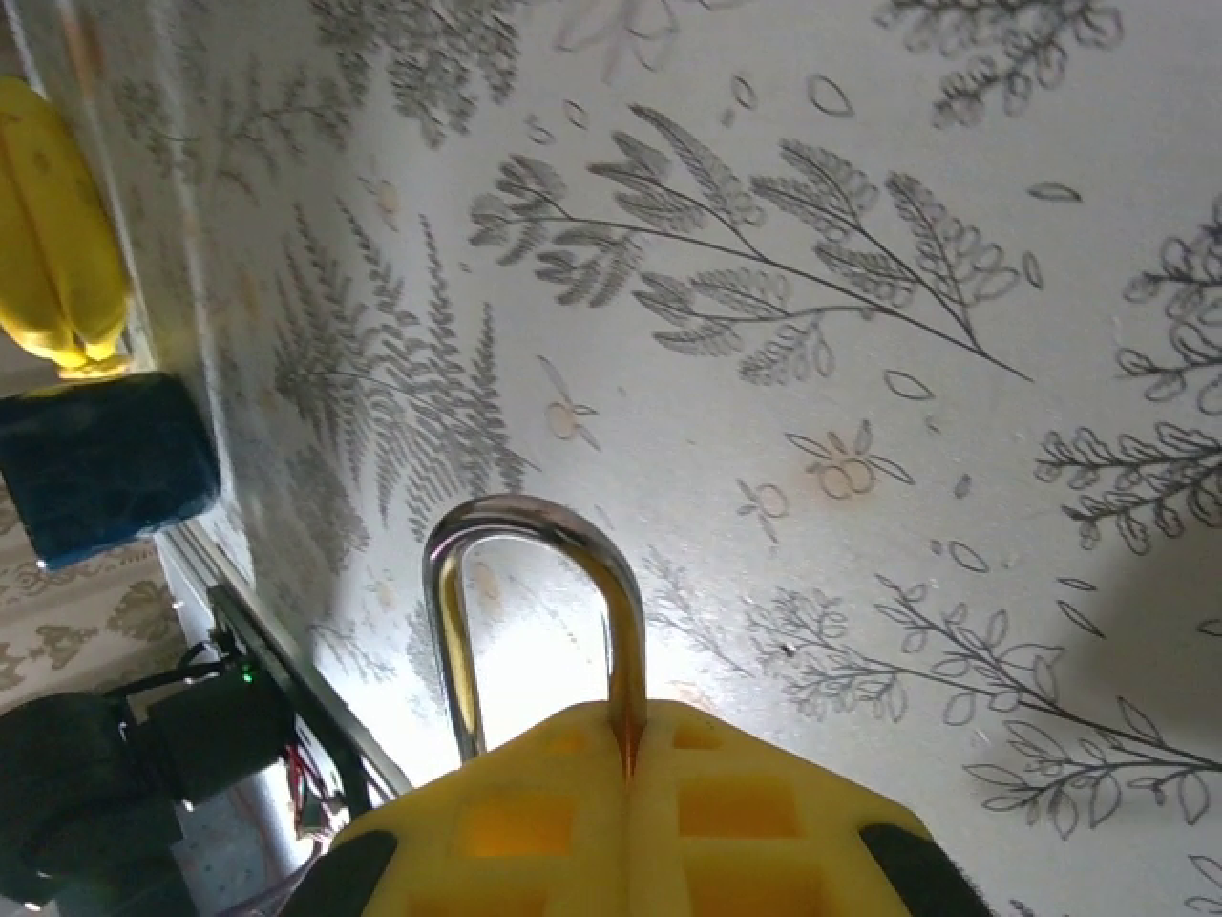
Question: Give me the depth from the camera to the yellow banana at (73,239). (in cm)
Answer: Approximately 39.3 centimetres.

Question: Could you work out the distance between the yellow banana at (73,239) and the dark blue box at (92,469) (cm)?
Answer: Best guess: 13.3 centimetres.

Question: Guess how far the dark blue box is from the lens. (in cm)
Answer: Close to 35.5 centimetres.

